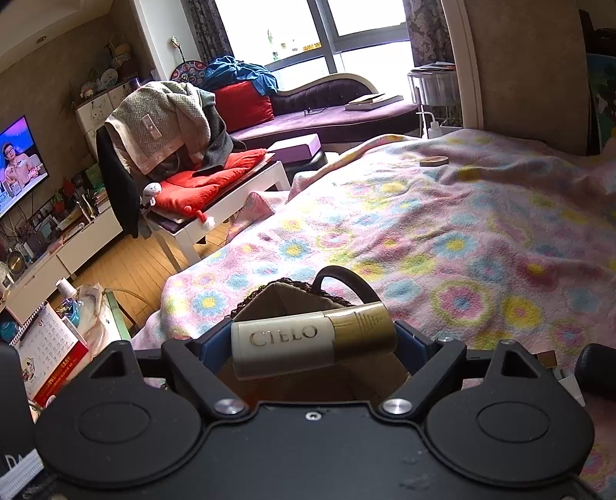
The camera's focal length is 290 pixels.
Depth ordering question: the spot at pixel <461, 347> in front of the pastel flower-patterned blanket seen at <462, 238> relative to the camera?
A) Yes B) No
A)

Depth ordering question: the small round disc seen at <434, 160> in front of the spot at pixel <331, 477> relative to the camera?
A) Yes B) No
B)

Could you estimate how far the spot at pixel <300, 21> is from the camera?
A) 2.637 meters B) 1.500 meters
B)

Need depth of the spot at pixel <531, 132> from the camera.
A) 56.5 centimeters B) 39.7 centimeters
A)

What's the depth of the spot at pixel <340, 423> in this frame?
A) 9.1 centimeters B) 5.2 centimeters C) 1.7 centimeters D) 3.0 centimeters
B)

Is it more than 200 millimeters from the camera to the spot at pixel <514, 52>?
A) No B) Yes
B)

